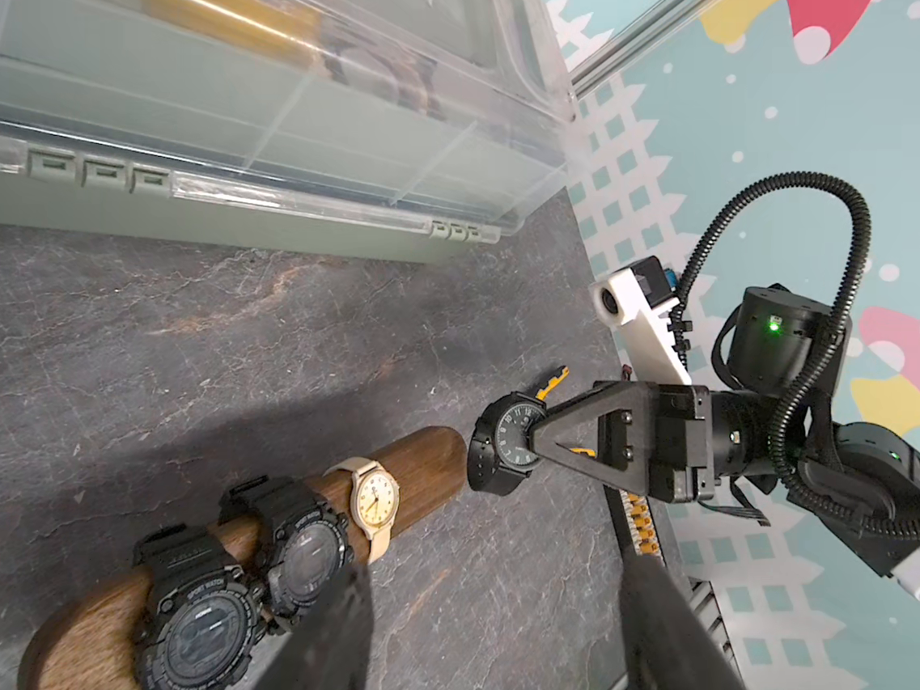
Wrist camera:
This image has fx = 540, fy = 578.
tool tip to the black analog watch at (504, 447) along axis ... 202 millimetres
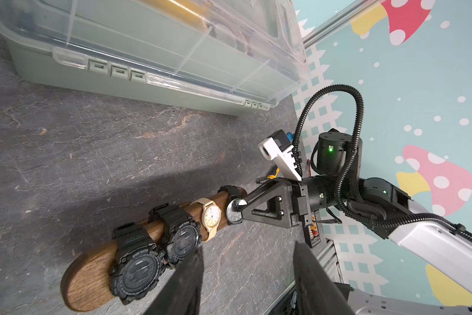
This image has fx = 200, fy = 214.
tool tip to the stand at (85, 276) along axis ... 51 millimetres
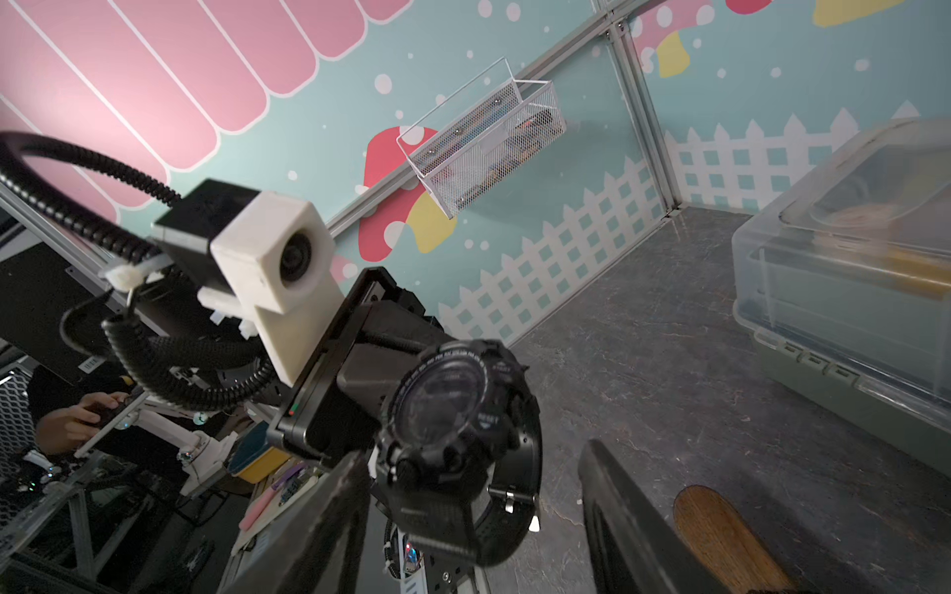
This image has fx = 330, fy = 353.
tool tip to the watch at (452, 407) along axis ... 20 millimetres
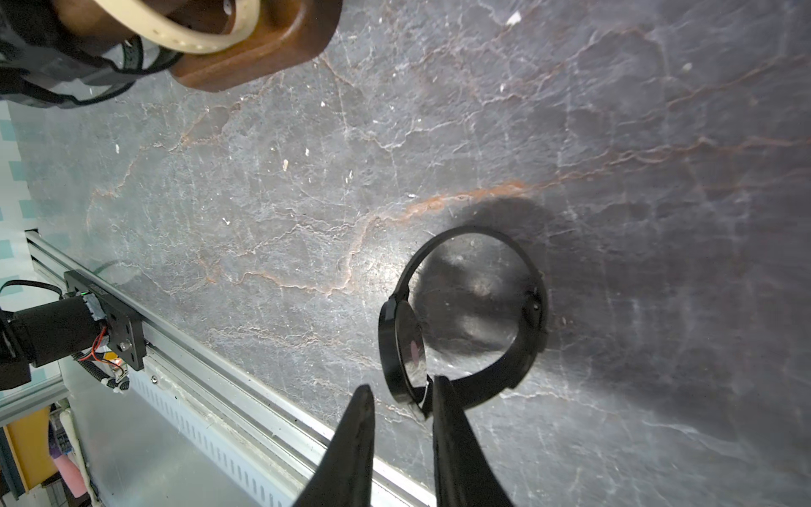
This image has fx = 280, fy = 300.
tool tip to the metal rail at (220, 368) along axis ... 123 millimetres
